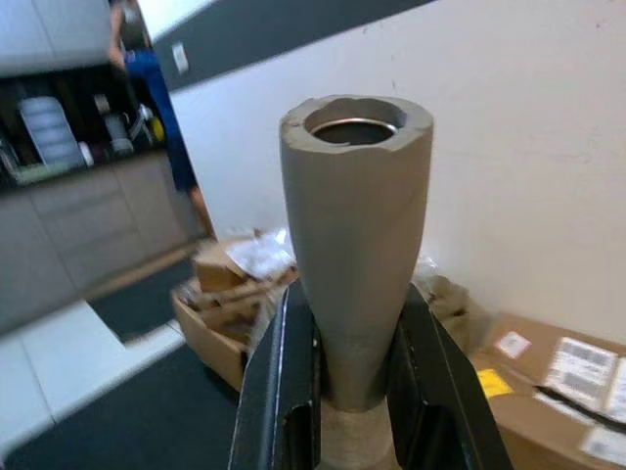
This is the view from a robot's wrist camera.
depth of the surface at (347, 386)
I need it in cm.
approx. 8.3 centimeters
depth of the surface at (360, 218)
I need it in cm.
approx. 6.0 centimeters
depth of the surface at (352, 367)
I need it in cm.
approx. 7.8 centimeters
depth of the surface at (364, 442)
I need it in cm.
approx. 9.4 centimeters
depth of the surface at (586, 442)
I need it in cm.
approx. 69.2 centimeters
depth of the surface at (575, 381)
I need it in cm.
approx. 82.2 centimeters
